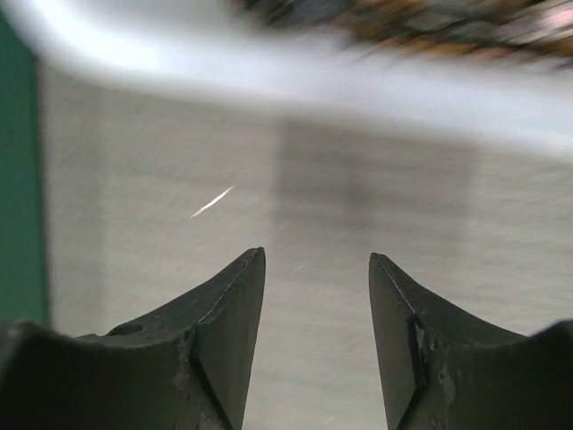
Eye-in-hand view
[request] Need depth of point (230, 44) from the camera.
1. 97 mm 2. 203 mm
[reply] 2
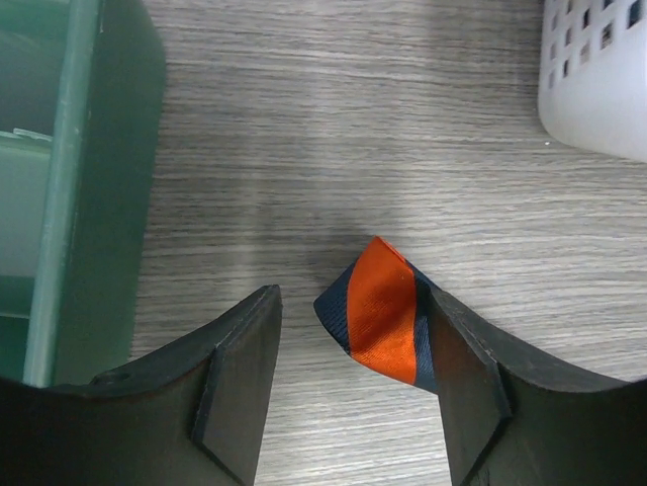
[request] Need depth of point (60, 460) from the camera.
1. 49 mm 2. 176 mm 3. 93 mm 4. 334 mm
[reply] 1
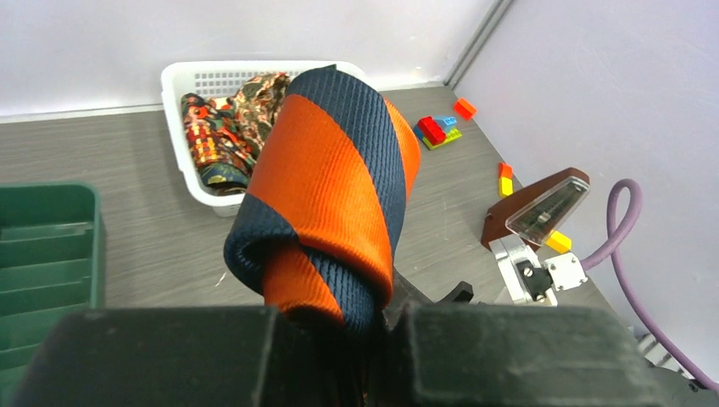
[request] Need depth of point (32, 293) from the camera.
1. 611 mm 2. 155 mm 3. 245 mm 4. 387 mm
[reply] 4
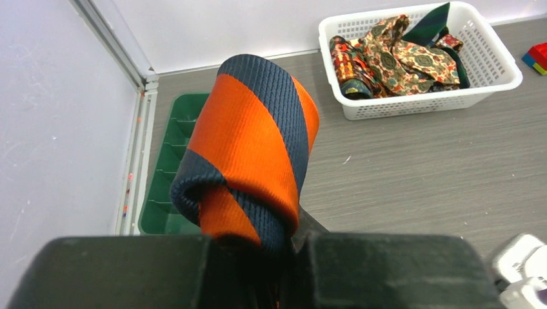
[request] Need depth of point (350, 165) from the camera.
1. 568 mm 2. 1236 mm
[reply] 1
